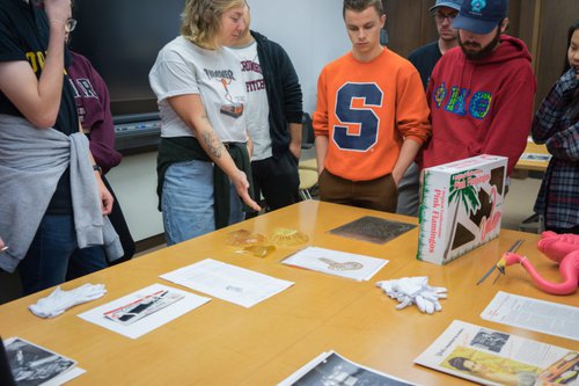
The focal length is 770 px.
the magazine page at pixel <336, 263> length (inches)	11
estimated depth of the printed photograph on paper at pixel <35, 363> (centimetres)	162
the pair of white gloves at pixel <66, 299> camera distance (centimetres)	187
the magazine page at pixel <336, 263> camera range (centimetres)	209
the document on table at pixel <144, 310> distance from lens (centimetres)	183
